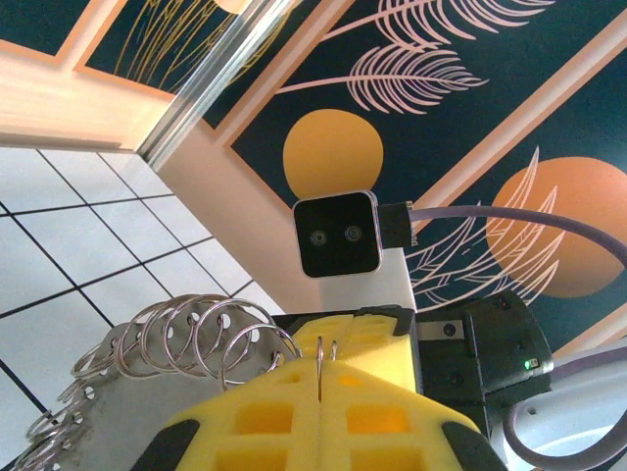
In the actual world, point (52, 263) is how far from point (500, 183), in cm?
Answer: About 62.9 cm.
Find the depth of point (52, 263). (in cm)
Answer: About 37.9 cm.
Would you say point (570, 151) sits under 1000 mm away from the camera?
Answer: Yes.
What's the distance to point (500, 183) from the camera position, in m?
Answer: About 0.631 m.
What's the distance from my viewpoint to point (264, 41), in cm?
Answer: About 67.1 cm.
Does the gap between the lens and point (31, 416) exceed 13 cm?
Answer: Yes.
